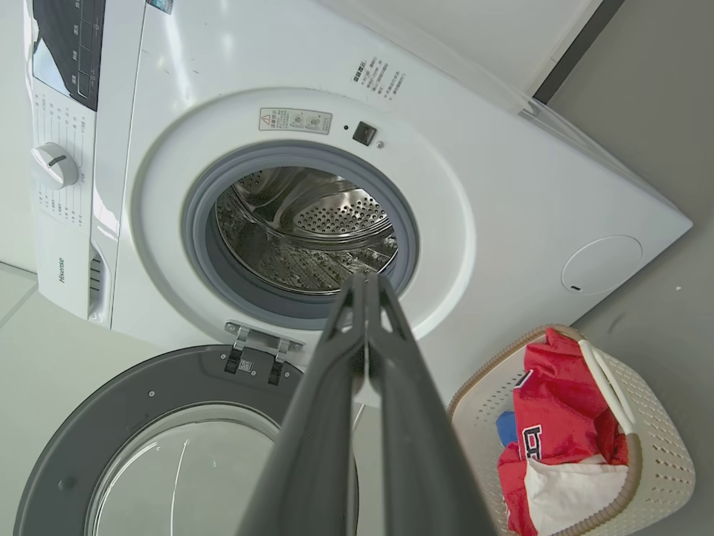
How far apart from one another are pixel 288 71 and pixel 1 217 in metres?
1.39

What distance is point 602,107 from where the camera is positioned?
75.1 cm

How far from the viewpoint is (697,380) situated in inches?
17.53

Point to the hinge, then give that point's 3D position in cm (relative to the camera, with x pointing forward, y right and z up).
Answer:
(264, 339), at (66.6, -16.8, -12.7)

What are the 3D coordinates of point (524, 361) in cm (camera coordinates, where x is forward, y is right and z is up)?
(54.4, 24.8, -13.8)

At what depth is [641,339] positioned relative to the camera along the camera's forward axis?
52.6 cm

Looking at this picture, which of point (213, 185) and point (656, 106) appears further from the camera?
point (656, 106)

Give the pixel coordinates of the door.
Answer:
(111, 387)

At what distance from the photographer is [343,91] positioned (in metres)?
0.38

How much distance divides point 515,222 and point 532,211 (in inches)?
0.97

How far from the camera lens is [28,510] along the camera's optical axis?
1.500 ft

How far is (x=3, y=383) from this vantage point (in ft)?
3.09

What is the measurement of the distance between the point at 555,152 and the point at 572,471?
393mm

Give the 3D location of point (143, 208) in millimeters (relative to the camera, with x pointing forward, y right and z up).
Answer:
(498, -290, 82)

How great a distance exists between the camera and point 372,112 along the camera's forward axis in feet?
1.34

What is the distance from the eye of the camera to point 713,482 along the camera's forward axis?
394 mm

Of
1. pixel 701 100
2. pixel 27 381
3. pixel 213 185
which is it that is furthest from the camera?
pixel 27 381

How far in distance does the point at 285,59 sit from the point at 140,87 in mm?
161

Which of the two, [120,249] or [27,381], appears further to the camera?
[27,381]
